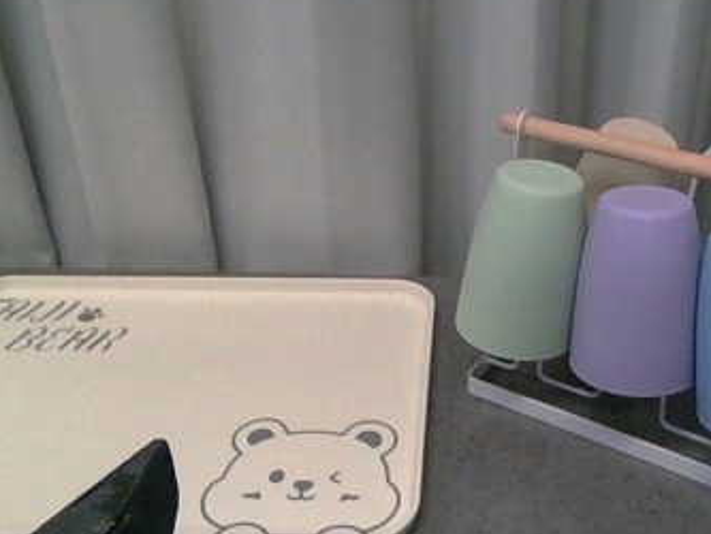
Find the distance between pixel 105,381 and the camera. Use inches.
24.4 inches
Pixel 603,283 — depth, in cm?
46.5 centimeters
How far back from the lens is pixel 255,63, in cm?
64.6 centimeters
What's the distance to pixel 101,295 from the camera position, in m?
0.721 meters
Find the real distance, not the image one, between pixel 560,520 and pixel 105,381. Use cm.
33.2 centimeters
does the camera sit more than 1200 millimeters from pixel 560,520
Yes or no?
No
